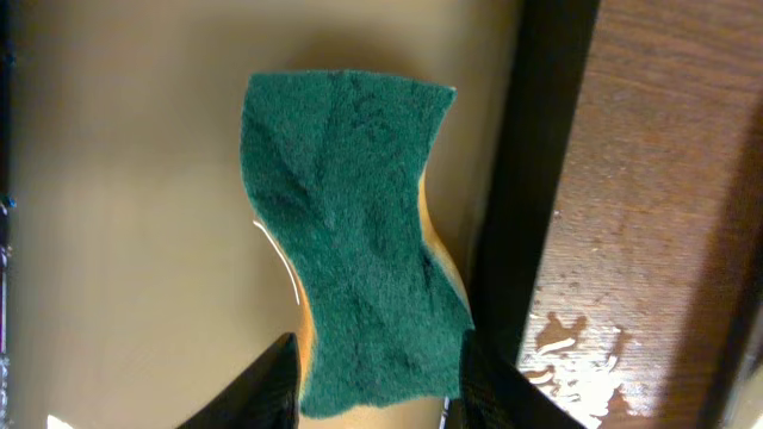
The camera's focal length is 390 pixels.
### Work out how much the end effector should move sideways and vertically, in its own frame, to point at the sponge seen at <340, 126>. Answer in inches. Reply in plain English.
The alignment correction needed for the sponge seen at <340, 126> in the gripper's frame is 0.5in to the left and 1.8in up.

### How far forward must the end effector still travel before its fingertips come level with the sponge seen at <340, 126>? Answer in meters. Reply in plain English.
Counting only the direction the gripper points, the sponge seen at <340, 126> is ahead of the jaw tips by 0.046m.

